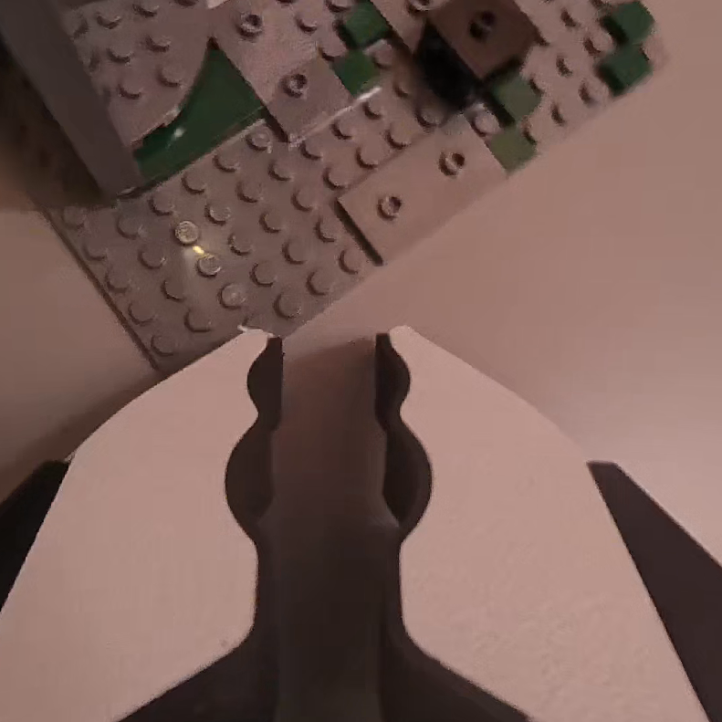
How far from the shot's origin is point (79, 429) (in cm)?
14.4

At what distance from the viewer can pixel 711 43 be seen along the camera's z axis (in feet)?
0.566

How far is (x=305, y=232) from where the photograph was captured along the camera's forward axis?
156 mm

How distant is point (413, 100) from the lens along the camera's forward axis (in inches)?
6.43

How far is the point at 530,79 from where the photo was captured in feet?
0.547

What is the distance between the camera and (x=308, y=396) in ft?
0.489

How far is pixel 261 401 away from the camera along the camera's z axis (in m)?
0.114

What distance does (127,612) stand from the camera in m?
0.073
